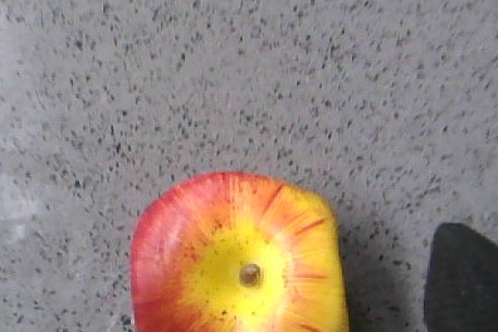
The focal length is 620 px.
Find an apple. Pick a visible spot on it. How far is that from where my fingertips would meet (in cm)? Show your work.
Where the fingertips would meet: at (215, 265), depth ~ 12.0 cm
Apple: at (239, 304), depth ~ 17.0 cm
Forward = object depth - fingertip depth = 17.0 - 12.0 = 5.0 cm
Right of the fingertips ~ 0.7 cm
Down from the fingertips ~ 2.3 cm
Straight-line distance = sqrt(forward**2 + right**2 + down**2) = sqrt(5.0**2 + 0.7**2 + 2.3**2) = 5.5 cm
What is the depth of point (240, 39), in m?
0.261
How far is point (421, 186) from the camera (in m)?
0.241
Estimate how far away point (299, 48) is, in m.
0.260
